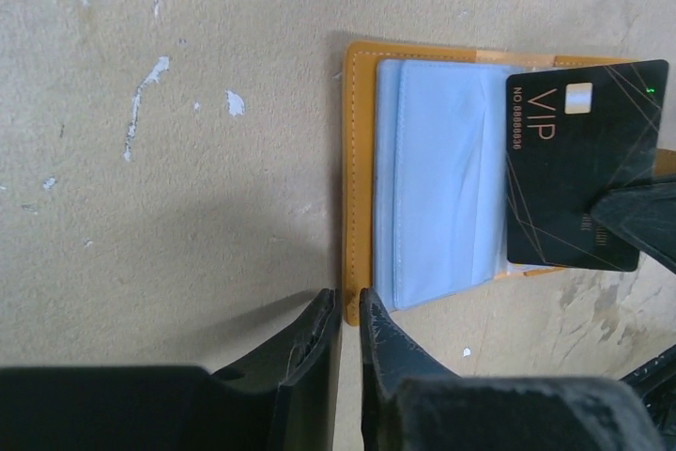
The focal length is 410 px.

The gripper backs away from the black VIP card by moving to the left.
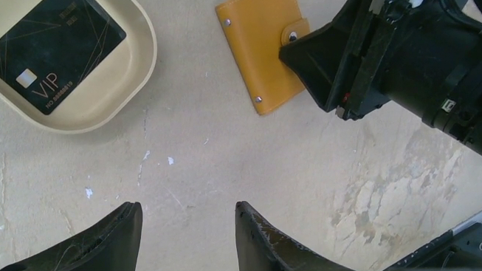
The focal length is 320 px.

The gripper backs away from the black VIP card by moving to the right.
